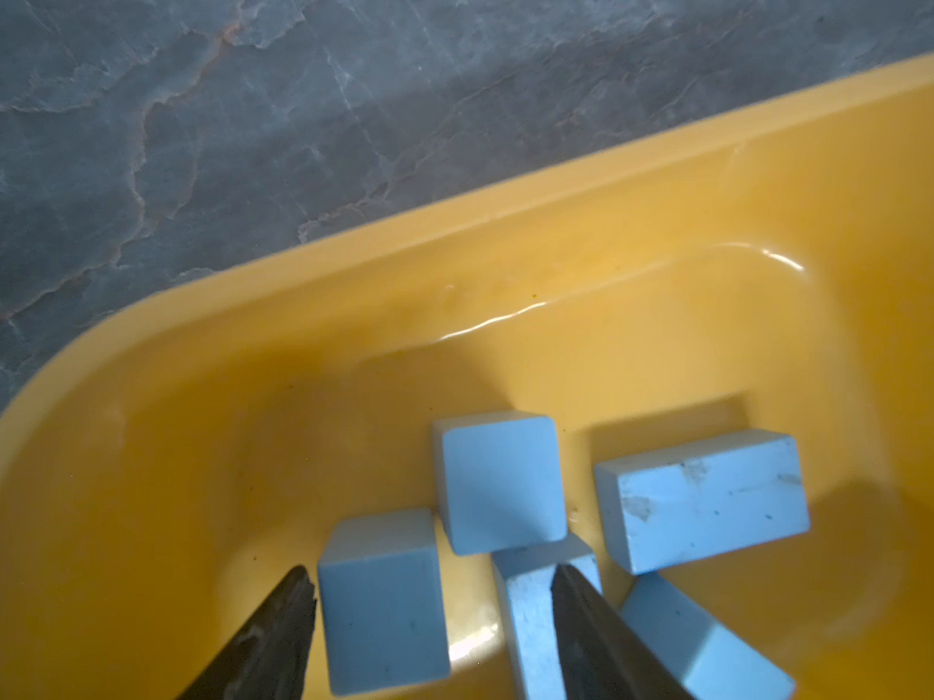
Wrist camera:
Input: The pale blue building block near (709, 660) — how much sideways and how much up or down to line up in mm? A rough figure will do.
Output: 73 mm to the right, 25 mm down
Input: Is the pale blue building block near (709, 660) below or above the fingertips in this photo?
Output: below
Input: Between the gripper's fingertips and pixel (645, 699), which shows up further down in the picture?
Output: pixel (645, 699)
